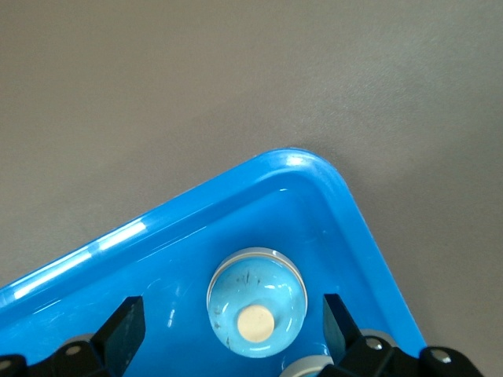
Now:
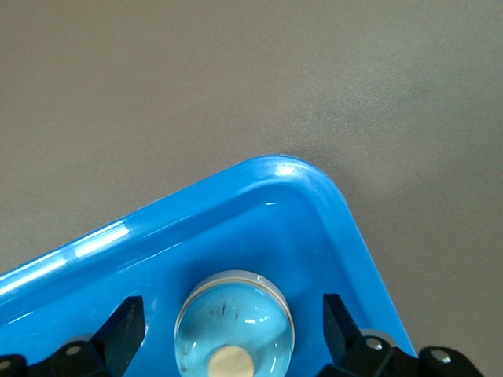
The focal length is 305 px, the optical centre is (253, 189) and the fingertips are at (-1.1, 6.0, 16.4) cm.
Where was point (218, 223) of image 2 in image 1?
[238, 208]
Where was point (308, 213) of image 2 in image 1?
[316, 196]
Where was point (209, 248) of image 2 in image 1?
[232, 229]
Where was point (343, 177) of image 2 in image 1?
[346, 164]
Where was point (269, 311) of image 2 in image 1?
[285, 279]
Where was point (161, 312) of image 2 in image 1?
[193, 284]
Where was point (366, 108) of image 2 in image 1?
[365, 104]
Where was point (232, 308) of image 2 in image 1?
[254, 276]
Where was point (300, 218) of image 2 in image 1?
[310, 202]
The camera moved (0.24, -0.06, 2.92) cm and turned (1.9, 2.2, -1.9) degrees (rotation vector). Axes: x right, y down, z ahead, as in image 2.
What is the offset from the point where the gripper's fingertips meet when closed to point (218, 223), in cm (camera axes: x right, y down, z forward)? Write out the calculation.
In image 1: (238, 208)
Lens distortion: small
Without the rotation = (238, 208) rotated by (-1.9, -2.2, 1.9) degrees = (225, 218)
Shift in x = 225 - 218 = 7 px, too small to triangulate
Depth by eye: about 17.1 cm
Right of the camera = (x - centre x) * depth / focal length = (218 - 253) * 17.1 / 305 = -2.0 cm
Down from the camera = (y - centre y) * depth / focal length = (223 - 189) * 17.1 / 305 = 1.9 cm
Offset = (right, down, depth) - fingertips = (-2.0, 1.9, 17.1) - (-1.1, 6.0, 16.4) = (-0.9, -4.1, 0.7) cm
Between the fingers? no
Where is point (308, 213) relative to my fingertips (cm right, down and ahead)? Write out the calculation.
In image 1: (316, 196)
Lens distortion: small
Without the rotation = (316, 196) rotated by (-1.9, -2.2, 1.9) degrees = (304, 208)
Shift in y = 208 - 213 = -5 px, too small to triangulate
Depth by eye: about 15.4 cm
Right of the camera = (x - centre x) * depth / focal length = (308 - 253) * 15.4 / 305 = 2.8 cm
Down from the camera = (y - centre y) * depth / focal length = (213 - 189) * 15.4 / 305 = 1.2 cm
Offset = (right, down, depth) - fingertips = (2.8, 1.2, 15.4) - (-1.1, 6.0, 16.4) = (3.9, -4.8, -1.0) cm
Between the fingers? no
